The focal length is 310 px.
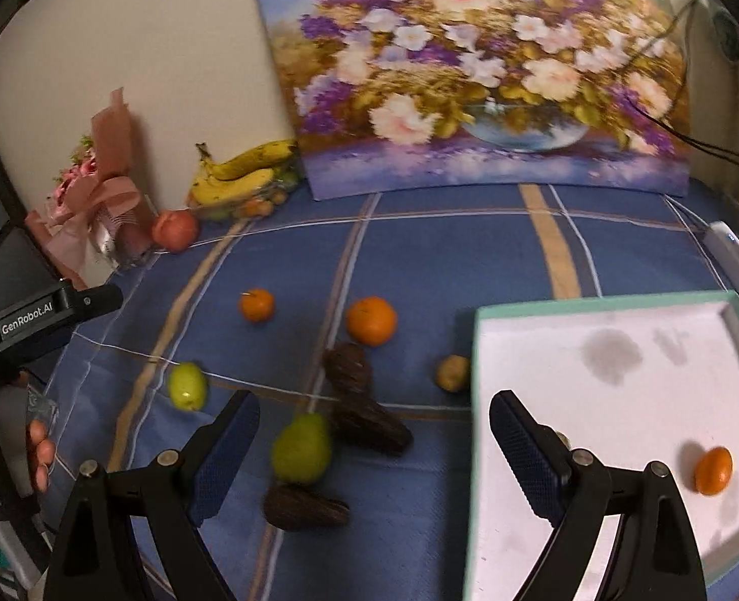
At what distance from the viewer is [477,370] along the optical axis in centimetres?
18.3

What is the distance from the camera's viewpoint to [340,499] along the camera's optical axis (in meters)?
0.174

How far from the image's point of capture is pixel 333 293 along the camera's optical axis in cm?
29.8

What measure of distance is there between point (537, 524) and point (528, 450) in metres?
0.118

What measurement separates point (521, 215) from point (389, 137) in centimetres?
19.2

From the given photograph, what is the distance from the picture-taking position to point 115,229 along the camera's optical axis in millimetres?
405

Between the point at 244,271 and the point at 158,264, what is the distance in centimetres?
26.2

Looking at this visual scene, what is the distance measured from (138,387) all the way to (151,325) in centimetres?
10.1

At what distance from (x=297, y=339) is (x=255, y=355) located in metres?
0.045

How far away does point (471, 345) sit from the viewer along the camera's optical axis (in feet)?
0.739

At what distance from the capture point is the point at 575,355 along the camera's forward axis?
7.56 inches

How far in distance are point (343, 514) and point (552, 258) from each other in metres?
0.270

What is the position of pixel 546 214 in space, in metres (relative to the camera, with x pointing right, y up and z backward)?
(0.198, 0.098, -0.297)

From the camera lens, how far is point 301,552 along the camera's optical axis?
0.494ft

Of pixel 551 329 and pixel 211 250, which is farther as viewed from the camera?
pixel 211 250

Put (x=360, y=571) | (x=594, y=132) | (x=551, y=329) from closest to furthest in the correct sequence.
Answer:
(x=360, y=571), (x=551, y=329), (x=594, y=132)

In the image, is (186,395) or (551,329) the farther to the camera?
(186,395)

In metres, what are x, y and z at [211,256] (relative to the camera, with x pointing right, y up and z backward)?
(-0.237, 0.067, -0.419)

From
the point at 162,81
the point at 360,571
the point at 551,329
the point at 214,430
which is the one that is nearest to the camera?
the point at 214,430

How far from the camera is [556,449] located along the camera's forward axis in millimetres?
68

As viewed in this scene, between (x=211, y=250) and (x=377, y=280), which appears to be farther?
(x=211, y=250)

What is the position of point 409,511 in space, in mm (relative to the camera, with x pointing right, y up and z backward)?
(25, -130, -159)

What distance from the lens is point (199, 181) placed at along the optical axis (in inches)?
17.97
